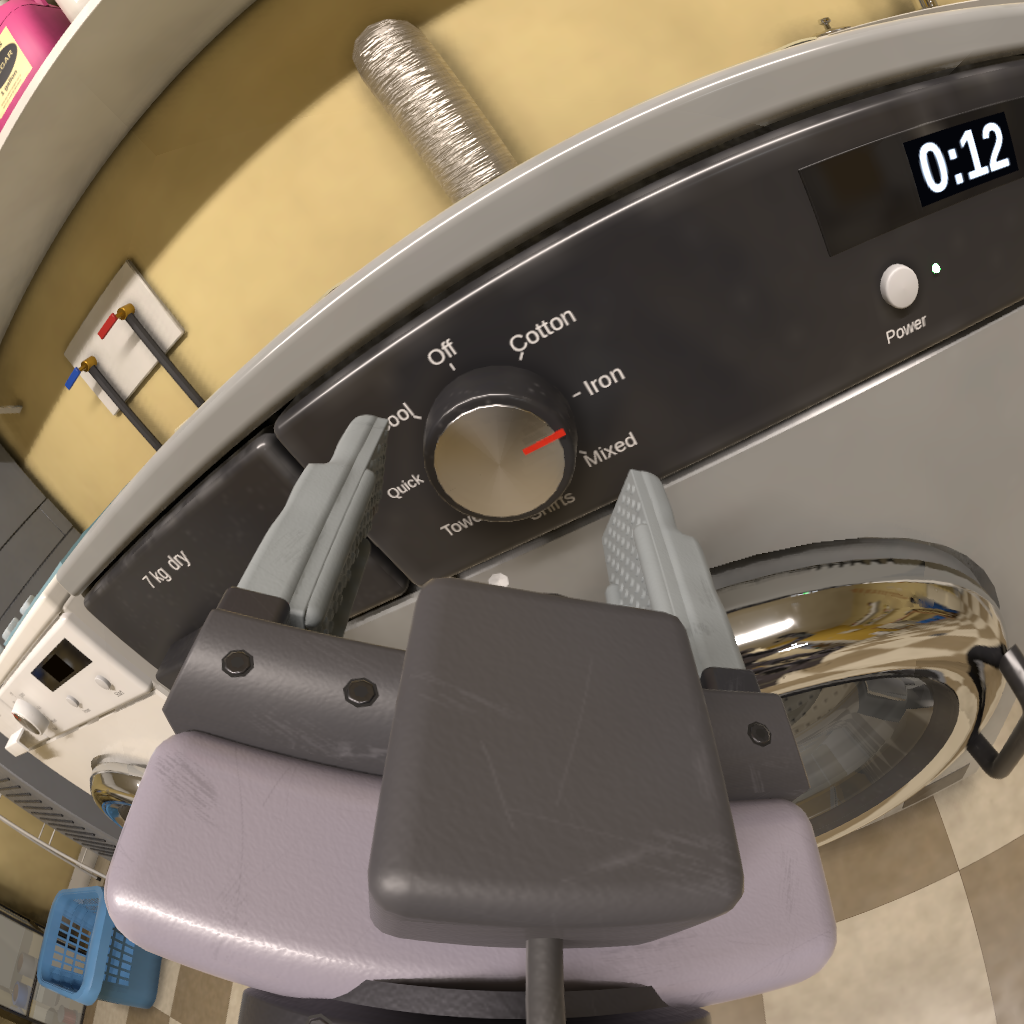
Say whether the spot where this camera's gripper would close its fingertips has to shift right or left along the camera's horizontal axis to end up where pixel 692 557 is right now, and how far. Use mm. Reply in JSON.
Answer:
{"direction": "right", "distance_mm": 47}

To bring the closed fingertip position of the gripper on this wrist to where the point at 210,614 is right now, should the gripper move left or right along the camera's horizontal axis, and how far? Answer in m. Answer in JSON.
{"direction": "left", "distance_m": 0.042}

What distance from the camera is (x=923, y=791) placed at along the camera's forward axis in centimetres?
47.0

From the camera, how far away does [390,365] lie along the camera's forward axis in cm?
16.7

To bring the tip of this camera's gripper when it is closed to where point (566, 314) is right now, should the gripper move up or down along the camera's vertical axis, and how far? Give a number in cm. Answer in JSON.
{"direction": "up", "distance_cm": 5.3}

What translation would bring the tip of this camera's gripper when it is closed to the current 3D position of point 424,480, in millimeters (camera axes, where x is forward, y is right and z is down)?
(36, -30, -3)

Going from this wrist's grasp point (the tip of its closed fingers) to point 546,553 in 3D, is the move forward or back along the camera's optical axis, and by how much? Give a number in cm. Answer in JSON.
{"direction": "forward", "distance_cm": 6.2}

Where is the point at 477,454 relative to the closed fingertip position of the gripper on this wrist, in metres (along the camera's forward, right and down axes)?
(0.005, -0.008, -0.009)

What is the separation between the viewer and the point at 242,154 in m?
0.590

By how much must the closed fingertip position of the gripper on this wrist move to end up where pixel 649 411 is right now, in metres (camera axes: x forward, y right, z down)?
(0.018, 0.050, -0.026)

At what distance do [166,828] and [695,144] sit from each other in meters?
0.190

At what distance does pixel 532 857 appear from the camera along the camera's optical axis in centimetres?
3.4

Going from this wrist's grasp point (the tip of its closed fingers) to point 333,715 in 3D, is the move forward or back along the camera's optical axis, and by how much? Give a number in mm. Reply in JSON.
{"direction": "back", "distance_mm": 97}

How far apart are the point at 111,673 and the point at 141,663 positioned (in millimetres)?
30

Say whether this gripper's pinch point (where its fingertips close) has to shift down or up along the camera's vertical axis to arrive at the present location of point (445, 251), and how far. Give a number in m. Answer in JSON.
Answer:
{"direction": "up", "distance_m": 0.070}

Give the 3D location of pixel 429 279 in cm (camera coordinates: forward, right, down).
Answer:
(15.2, -2.6, -7.2)

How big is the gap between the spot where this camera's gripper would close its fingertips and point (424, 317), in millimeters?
59

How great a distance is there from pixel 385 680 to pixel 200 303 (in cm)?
91.3

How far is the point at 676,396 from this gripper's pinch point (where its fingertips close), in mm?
68

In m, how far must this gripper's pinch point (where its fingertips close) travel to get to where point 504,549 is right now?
0.062
